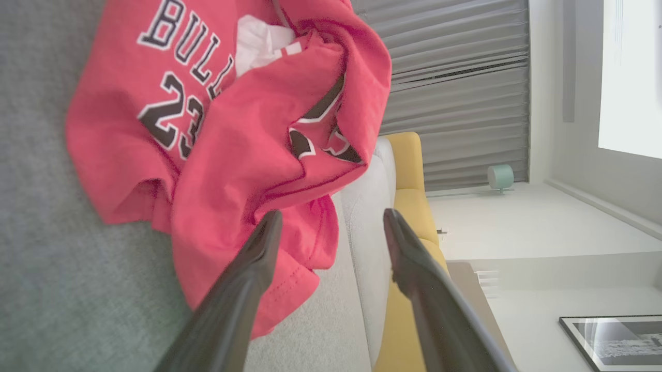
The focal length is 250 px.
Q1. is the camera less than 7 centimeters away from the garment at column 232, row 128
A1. no

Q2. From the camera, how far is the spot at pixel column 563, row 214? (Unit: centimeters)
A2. 229.1 centimeters

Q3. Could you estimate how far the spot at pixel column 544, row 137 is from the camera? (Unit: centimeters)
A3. 305.8 centimeters

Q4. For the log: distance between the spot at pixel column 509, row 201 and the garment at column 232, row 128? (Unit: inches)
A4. 133.3 inches

